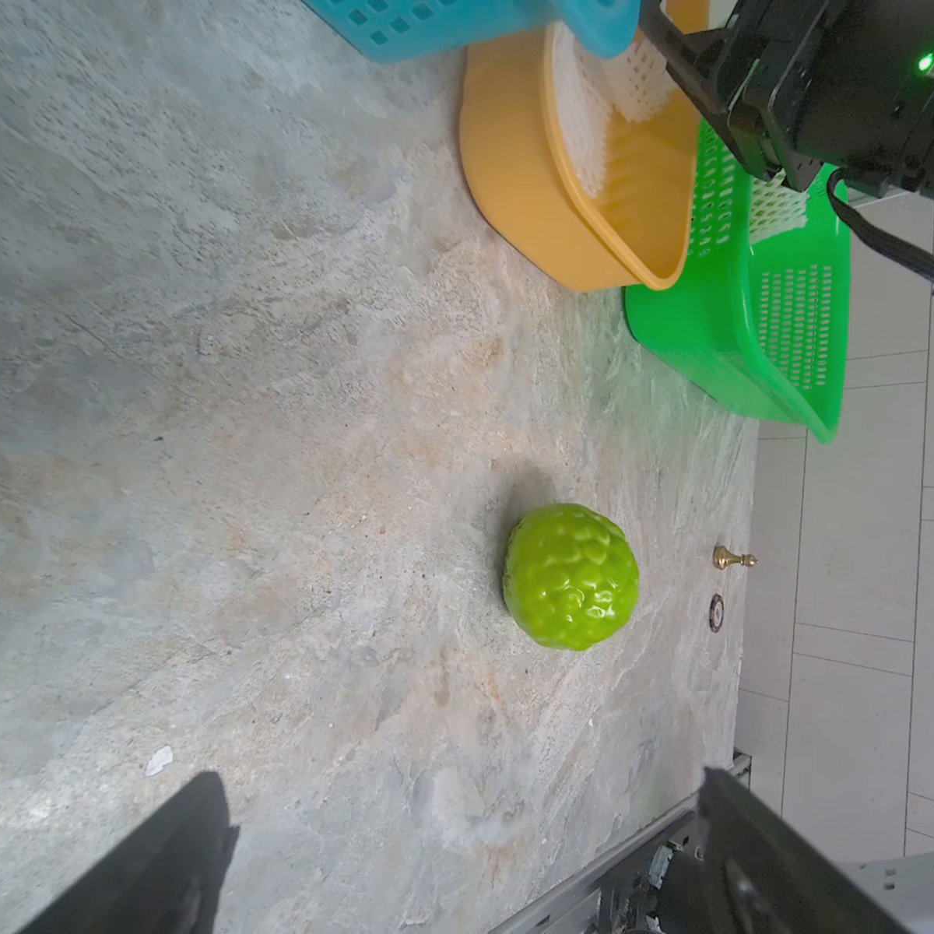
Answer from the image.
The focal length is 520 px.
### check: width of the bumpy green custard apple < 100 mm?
yes

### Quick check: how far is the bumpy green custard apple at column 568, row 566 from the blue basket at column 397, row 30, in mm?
222 mm

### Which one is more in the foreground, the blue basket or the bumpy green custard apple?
the blue basket

